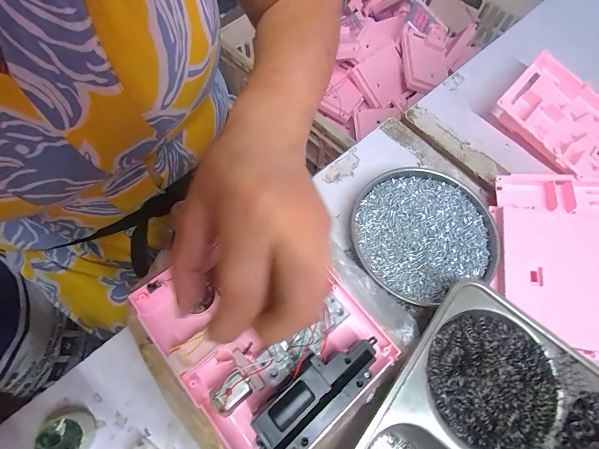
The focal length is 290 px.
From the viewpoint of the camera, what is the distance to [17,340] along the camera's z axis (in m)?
0.56

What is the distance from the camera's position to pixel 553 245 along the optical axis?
31.1 centimetres

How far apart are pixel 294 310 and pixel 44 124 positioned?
6.67 inches

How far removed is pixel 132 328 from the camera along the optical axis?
21.5 centimetres

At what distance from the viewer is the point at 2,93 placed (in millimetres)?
148

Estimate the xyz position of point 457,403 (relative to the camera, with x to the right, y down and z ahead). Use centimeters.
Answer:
(11.4, 12.8, 20.5)

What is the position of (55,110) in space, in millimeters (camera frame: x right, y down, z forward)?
(-133, -62, 165)

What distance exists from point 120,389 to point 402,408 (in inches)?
8.52

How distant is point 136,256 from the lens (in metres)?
0.30

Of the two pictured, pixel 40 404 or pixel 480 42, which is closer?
pixel 40 404

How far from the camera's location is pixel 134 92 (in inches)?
7.31

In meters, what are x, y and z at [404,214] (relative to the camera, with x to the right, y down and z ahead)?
(0.103, -0.009, 0.286)

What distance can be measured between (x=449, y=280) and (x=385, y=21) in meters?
1.04

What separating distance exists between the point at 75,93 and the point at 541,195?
405 millimetres

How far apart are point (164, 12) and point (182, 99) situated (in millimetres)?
53

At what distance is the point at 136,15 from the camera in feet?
0.55

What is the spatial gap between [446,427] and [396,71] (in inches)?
31.91

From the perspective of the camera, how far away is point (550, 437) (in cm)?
19.5

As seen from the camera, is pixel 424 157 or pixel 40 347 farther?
pixel 40 347

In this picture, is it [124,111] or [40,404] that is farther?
[40,404]

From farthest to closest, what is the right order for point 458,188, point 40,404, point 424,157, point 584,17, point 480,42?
point 480,42 > point 584,17 > point 424,157 > point 458,188 > point 40,404

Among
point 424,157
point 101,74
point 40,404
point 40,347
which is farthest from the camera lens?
point 40,347

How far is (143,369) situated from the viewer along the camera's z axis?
0.24 m
